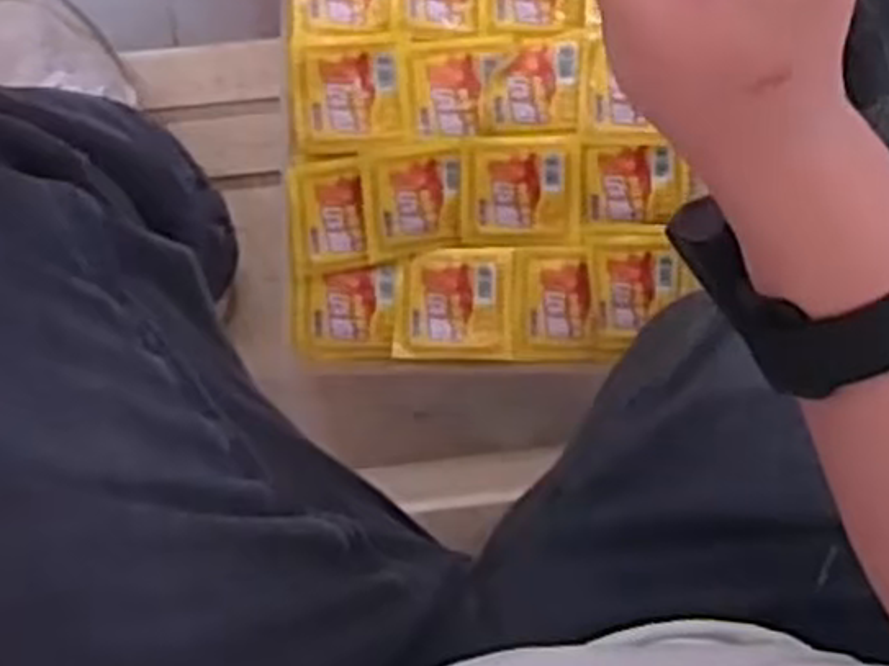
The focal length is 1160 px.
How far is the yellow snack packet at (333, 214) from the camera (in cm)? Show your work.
Endpoints: (328, 159), (328, 269)
Physical size: about 6.4 cm
Apparent size = 269 - 159 = 110 px
Distance from the camera = focal length * physical size / apparent size = 1160 * 6.4 / 110 = 67.5 cm
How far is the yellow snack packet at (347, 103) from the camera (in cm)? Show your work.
Endpoints: (289, 95), (403, 95)
Physical size: about 6.6 cm
Apparent size = 403 - 289 = 114 px
Distance from the camera = focal length * physical size / apparent size = 1160 * 6.6 / 114 = 67.2 cm
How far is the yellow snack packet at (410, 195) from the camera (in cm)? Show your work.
Endpoints: (414, 148), (414, 251)
Physical size: about 6.0 cm
Apparent size = 251 - 148 = 103 px
Distance from the camera = focal length * physical size / apparent size = 1160 * 6.0 / 103 = 67.6 cm
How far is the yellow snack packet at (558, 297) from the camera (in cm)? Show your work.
Endpoints: (553, 248), (553, 361)
Physical size: about 6.7 cm
Apparent size = 361 - 248 = 113 px
Distance from the camera = focal length * physical size / apparent size = 1160 * 6.7 / 113 = 68.8 cm
